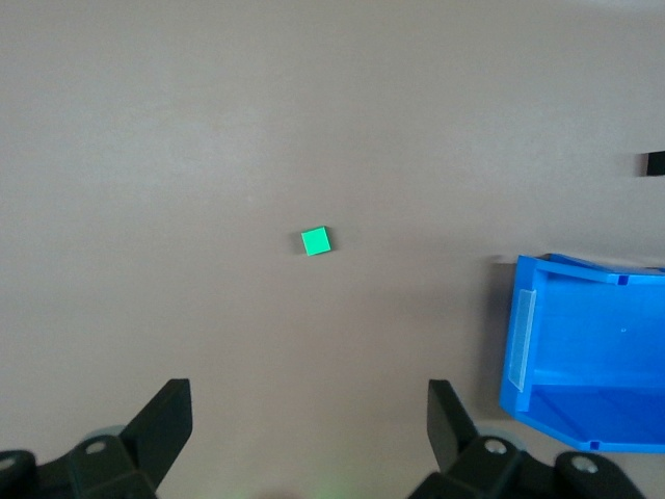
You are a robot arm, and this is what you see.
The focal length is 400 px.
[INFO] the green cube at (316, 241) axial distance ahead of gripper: 44.3 cm
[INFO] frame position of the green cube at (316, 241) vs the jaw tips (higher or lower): higher
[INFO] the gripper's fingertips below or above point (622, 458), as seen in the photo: above
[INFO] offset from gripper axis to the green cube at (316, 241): 1.9 cm to the left, then 4.2 cm up
